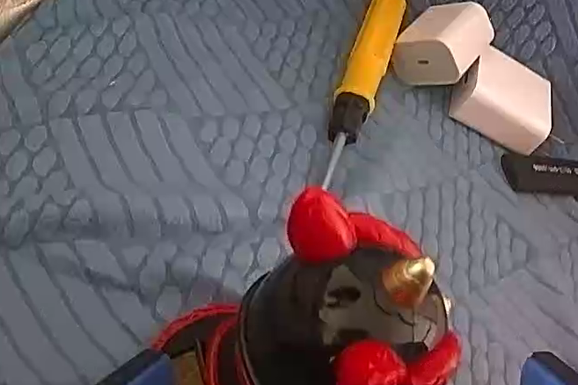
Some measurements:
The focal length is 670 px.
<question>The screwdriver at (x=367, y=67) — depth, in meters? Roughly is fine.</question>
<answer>0.33 m</answer>
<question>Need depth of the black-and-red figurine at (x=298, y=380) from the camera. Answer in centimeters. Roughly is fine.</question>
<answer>15 cm</answer>
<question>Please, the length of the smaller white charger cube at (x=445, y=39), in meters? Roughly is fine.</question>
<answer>0.06 m</answer>
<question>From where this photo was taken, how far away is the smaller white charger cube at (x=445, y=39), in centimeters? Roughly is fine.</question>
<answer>34 cm</answer>
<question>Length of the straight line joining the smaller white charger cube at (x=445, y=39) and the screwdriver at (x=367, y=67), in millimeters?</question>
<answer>46 mm</answer>
